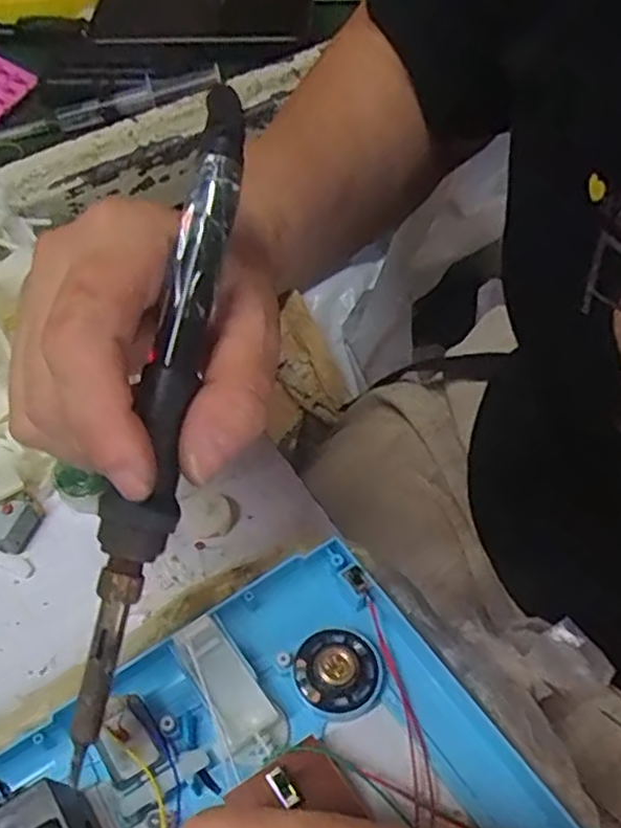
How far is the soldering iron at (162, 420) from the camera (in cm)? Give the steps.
Edge pixels: (211, 91), (75, 789)
Real size across the line of sight: about 20.4 cm
Size in the image = sqrt((211 - 75)^2 + (789 - 91)^2) = 711 px
Focal length: about 700 px
Distance from the camera = focal length * real size / size in the image = 700 * 20.4 / 711 = 20.1 cm
